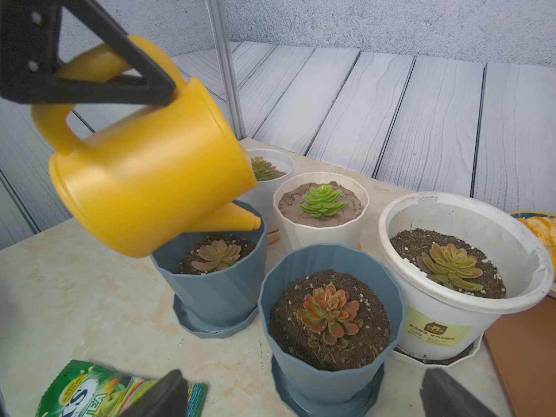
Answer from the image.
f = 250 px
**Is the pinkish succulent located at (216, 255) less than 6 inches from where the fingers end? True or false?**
False

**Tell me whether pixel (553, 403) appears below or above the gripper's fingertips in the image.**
Below

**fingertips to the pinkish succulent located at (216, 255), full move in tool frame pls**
Left: 4.8 inches, down: 3.2 inches, forward: 8.4 inches

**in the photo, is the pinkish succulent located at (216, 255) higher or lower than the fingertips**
Higher

